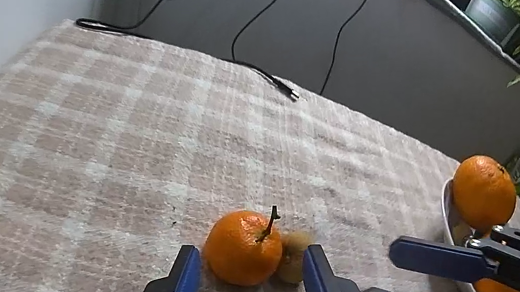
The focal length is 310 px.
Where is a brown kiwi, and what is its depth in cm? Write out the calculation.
Pixel: (292, 259)
Opposite edges: (285, 283), (300, 230)
Apparent size = √((300 - 285)² + (283 - 230)²) = 55 px
True size ≈ 2.9 cm
Distance from the camera = focal length × true size / apparent size = 310 × 2.9 / 55 = 16.3 cm
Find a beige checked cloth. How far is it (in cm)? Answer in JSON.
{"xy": [107, 190], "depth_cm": 15.5}
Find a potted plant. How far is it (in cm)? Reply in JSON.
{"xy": [496, 4], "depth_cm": 48.9}
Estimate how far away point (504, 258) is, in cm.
11.7
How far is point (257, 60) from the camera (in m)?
0.56
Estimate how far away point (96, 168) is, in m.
0.16
